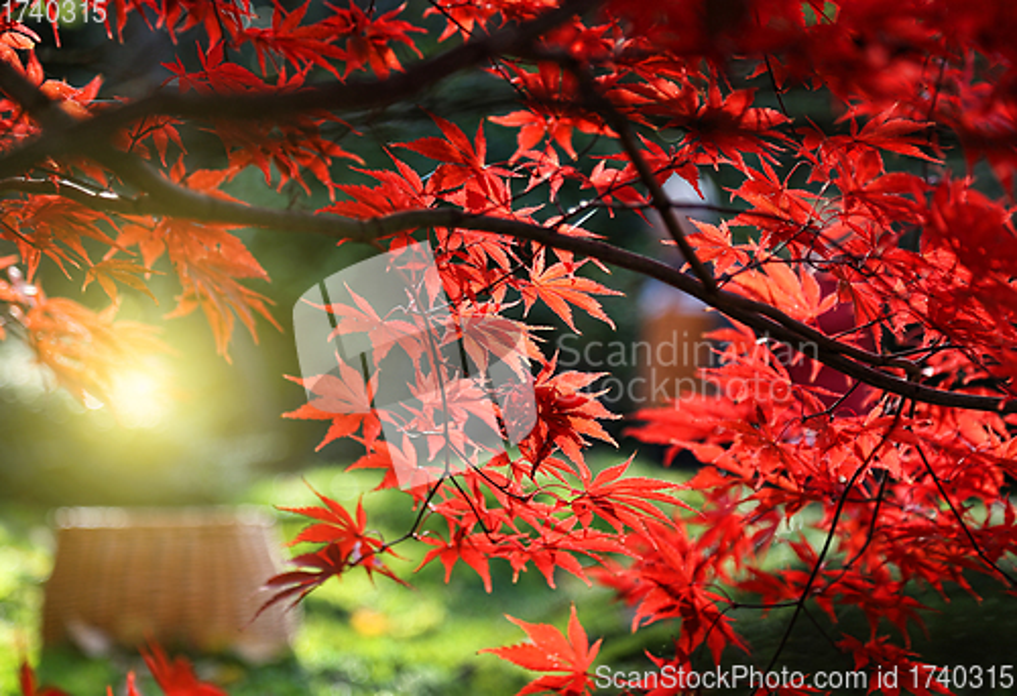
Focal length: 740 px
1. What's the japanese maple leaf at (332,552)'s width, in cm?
7.4 cm
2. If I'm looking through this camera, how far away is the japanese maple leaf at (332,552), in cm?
41.5 cm
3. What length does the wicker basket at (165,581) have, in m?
0.371 m
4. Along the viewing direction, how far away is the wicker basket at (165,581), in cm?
112.6 cm
